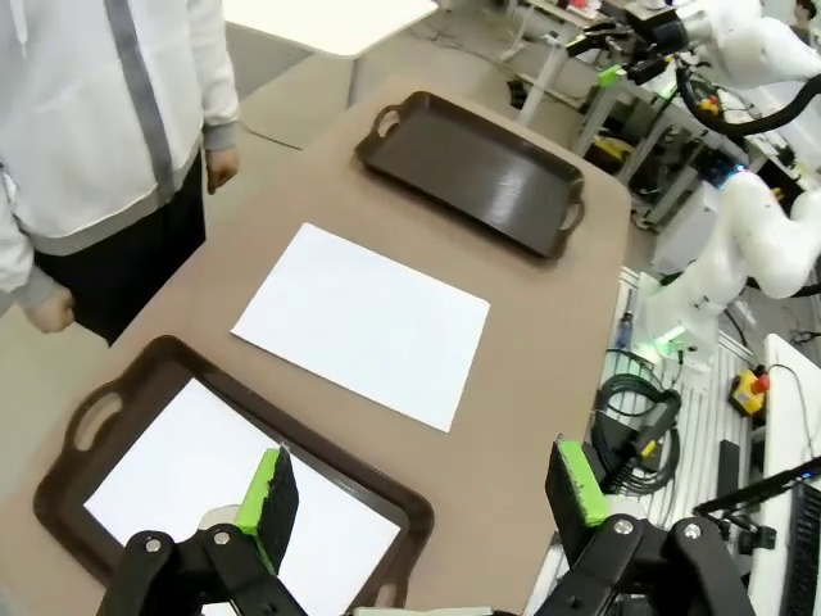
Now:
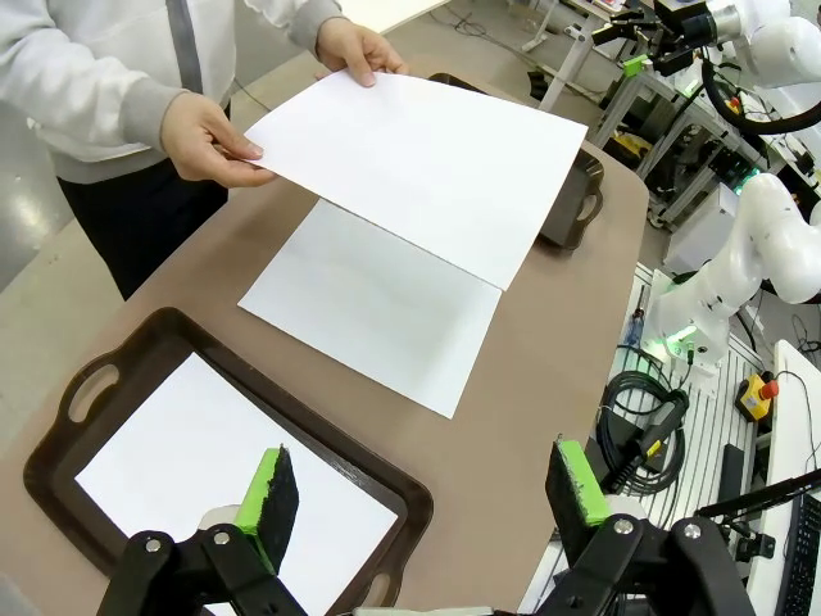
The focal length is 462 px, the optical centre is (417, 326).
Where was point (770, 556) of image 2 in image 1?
[771, 547]
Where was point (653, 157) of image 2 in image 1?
[635, 159]
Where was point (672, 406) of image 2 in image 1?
[665, 406]
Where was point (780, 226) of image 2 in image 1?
[761, 223]
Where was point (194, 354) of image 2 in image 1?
[193, 380]
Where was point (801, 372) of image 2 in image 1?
[792, 364]
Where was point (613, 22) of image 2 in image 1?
[586, 34]
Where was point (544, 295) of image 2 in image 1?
[532, 305]
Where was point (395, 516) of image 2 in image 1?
[398, 528]
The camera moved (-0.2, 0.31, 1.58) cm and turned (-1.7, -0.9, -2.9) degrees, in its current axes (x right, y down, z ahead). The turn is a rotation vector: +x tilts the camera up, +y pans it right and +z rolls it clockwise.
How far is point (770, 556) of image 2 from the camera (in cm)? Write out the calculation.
In image 1: (771, 547)
Lens distortion: too large to triangulate
Depth ≈ 66.9 cm
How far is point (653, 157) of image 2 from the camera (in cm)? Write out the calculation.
In image 1: (635, 159)
Lens distortion: too large to triangulate
Depth ≈ 205.5 cm
